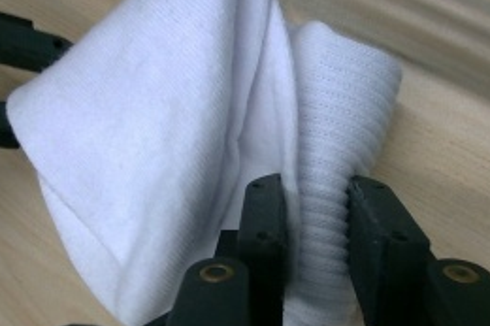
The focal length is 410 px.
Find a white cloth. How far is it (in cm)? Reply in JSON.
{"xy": [195, 102], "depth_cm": 8.4}
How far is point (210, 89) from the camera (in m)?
0.083
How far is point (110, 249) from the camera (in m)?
0.089
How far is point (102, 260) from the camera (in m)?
0.092
